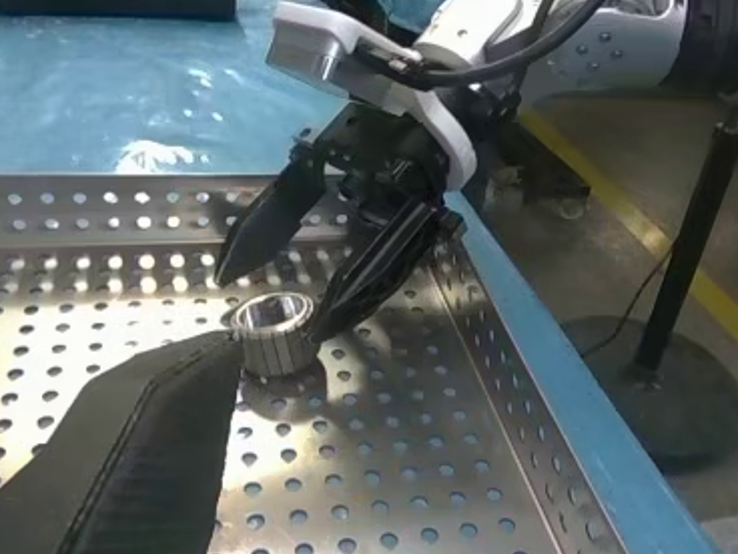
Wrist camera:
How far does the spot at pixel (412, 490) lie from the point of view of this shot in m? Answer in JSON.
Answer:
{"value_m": 0.280}
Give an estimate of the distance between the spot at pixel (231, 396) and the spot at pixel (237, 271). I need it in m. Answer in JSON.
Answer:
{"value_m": 0.267}
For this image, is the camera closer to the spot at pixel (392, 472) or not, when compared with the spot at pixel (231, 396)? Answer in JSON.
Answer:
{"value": false}
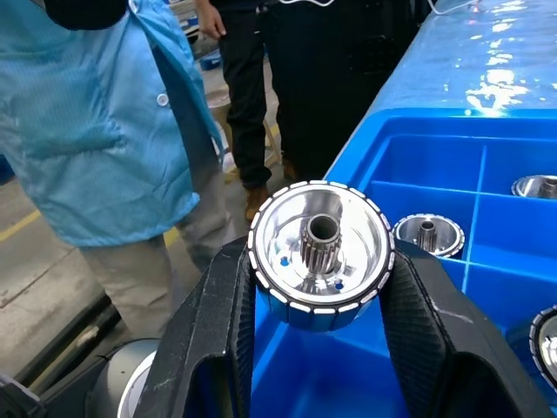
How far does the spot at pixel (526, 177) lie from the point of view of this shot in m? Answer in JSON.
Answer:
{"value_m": 0.185}
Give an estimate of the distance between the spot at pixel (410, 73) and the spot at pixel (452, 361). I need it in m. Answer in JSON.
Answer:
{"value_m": 0.466}
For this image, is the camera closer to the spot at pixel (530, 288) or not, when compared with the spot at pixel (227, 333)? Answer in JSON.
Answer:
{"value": false}
